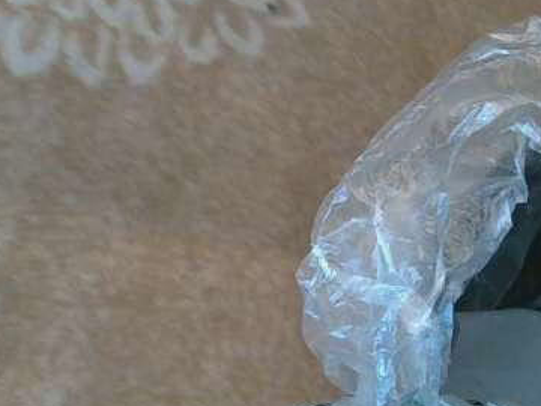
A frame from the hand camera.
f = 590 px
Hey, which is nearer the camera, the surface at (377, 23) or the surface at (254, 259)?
surface at (254, 259)
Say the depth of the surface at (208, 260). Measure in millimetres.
472
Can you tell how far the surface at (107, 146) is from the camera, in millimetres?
492
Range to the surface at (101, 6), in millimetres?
536
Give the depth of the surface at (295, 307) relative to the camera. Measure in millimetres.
468
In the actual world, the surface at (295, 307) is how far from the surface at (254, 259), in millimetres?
50
